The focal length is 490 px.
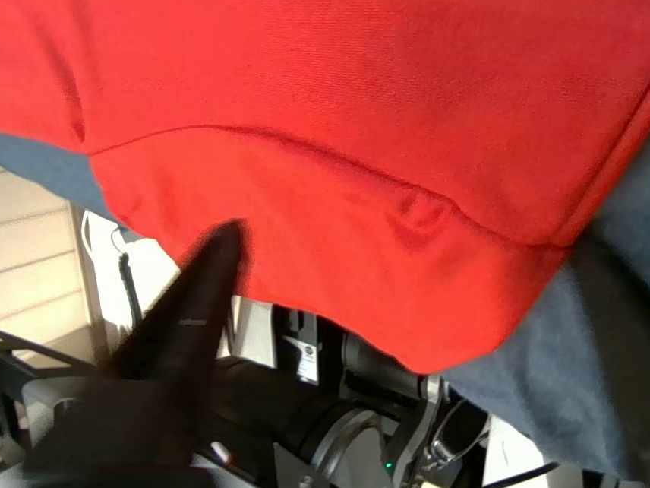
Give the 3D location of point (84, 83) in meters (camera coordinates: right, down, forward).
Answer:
(-0.094, -0.063, 0.202)

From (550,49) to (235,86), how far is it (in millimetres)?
91

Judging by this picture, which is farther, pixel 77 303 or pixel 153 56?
pixel 77 303

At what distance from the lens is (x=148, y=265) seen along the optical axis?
1.407 m

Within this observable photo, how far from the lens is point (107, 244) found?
1493 millimetres

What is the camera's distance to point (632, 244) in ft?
0.342

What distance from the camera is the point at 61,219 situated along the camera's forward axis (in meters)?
1.500

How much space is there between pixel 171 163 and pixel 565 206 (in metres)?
0.145

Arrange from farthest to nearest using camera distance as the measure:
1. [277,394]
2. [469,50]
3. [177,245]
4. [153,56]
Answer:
[277,394]
[177,245]
[153,56]
[469,50]

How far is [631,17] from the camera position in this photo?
82mm

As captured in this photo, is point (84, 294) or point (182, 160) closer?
point (182, 160)

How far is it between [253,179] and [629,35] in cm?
11.6

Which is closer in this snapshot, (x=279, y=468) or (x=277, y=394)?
(x=279, y=468)

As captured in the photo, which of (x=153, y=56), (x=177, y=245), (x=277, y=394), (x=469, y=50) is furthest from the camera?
(x=277, y=394)

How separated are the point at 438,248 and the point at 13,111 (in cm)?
23.0

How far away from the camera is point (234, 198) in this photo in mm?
184

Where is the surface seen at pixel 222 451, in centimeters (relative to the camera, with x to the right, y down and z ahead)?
(-7.4, 15.3, 36.2)

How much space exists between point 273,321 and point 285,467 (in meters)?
0.358

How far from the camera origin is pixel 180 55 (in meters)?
0.159

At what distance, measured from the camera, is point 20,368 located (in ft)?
1.600

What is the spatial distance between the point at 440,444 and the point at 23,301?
1.427m

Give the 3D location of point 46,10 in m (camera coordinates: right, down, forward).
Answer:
(-0.106, -0.089, 0.199)

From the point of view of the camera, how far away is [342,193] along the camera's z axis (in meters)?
0.140
